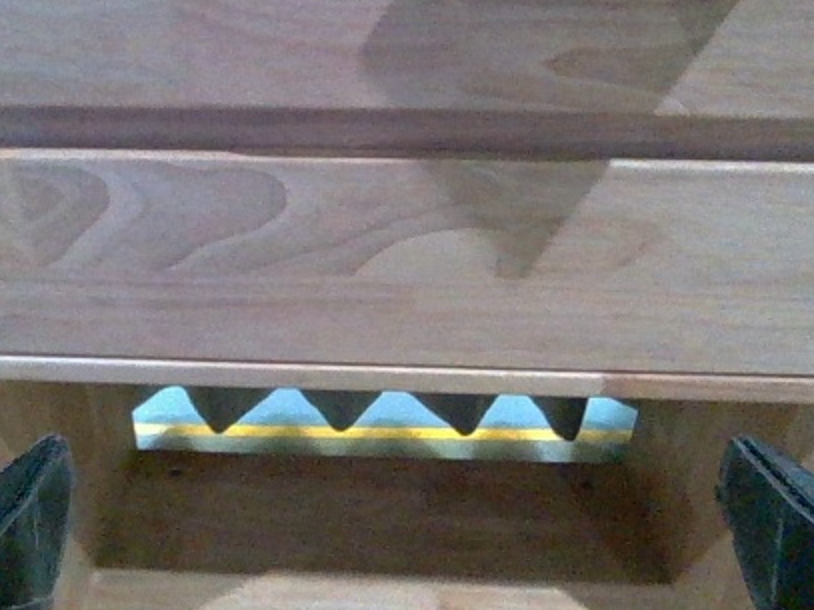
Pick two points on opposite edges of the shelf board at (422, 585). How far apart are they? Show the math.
Physical size ≈ 56.3 cm
Edges: (97, 572), (671, 595)
Size in the image = √((671 − 97)² + (595 − 572)²) = 574 px
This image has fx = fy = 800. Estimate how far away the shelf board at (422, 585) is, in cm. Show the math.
Distance = focal length × physical size ÷ size in the image = 800 × 56.3 ÷ 574 = 78.5 cm
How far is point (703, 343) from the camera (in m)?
0.456
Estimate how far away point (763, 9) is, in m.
0.355
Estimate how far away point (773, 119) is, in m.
0.385
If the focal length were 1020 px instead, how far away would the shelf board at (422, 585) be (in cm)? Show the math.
Distance = focal length × physical size ÷ size in the image = 1020 × 56.3 ÷ 574 = 100.0 cm
